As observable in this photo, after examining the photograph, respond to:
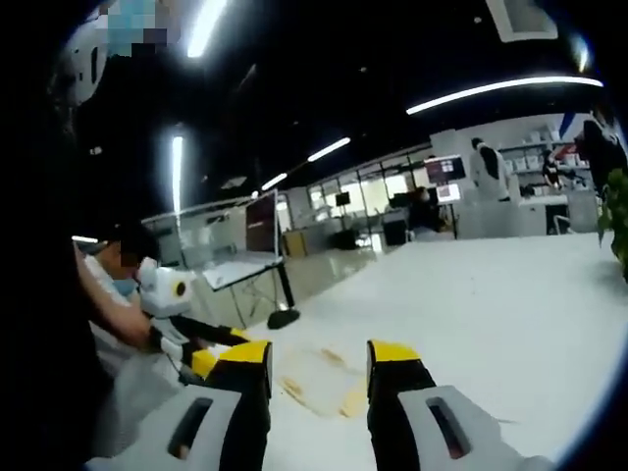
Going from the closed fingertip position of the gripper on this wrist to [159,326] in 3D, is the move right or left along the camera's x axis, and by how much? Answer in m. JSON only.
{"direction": "left", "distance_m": 0.219}

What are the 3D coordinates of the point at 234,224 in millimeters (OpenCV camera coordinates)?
(-2155, -464, 5099)

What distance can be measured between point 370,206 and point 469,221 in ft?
8.686

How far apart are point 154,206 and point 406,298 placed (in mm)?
5848

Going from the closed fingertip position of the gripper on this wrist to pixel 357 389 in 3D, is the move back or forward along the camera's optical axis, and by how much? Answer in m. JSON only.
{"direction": "forward", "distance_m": 0.140}

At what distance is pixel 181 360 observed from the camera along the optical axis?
18.3cm

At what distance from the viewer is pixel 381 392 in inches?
2.66

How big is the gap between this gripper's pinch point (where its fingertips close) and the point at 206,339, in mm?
241

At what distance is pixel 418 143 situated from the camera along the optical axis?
14.933 feet

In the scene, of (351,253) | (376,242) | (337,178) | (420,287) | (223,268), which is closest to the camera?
(420,287)

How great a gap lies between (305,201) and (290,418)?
546.2 cm

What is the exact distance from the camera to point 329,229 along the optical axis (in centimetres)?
522.4

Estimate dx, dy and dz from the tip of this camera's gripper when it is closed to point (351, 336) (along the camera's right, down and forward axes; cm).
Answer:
(6.6, 15.5, 30.1)

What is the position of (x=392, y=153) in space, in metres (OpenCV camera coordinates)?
(2.004, -2.368, 4.955)

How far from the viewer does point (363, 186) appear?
542.2 cm

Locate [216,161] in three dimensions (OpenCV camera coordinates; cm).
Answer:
(-198.6, -159.3, 354.7)

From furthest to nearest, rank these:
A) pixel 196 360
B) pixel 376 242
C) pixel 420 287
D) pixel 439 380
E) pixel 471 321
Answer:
pixel 376 242, pixel 420 287, pixel 471 321, pixel 439 380, pixel 196 360

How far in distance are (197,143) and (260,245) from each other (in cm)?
302.8

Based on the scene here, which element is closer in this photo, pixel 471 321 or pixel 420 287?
pixel 471 321

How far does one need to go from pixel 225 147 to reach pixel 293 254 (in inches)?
118.13

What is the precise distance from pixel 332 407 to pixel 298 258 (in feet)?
16.039

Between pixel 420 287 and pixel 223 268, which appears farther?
pixel 223 268

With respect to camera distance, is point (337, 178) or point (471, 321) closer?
point (471, 321)

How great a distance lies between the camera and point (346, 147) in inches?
209.96

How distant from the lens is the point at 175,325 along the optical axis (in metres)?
0.234

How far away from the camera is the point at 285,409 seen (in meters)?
0.246

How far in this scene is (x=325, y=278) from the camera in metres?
3.260
